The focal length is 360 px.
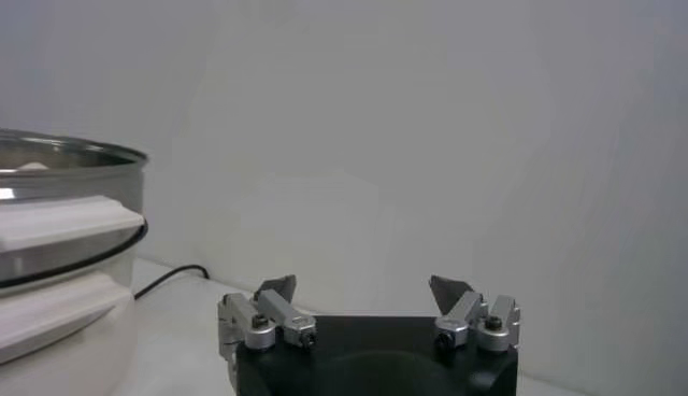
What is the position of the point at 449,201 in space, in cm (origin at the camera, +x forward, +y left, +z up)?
(47.2, -13.5, 0.1)

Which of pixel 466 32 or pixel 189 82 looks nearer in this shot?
pixel 466 32

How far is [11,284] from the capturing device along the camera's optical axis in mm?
218

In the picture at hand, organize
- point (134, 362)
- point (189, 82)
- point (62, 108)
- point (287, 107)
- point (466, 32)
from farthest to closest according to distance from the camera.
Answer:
point (62, 108) → point (189, 82) → point (287, 107) → point (466, 32) → point (134, 362)

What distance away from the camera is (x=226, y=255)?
1.973 ft

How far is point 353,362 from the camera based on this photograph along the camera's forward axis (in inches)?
5.28

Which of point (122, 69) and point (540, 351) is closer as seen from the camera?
point (540, 351)

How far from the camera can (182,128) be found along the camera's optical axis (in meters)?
0.599

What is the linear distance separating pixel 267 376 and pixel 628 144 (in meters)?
0.460

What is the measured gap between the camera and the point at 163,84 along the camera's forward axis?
1.969ft

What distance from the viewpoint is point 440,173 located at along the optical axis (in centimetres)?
47.2

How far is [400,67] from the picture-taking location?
1.545 ft

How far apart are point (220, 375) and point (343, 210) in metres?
0.259

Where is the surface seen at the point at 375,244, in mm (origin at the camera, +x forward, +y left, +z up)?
(513, -40, -61)

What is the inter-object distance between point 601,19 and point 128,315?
592mm

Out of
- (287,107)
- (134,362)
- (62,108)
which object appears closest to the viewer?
(134,362)

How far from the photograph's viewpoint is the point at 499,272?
464 millimetres

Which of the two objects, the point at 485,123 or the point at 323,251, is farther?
the point at 323,251

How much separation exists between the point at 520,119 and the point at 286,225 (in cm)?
35.8

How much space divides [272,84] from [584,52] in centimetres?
40.6

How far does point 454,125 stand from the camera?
1.501 feet

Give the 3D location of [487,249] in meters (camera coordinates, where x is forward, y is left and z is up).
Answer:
(0.465, -0.182, -0.061)

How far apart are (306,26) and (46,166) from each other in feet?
1.211
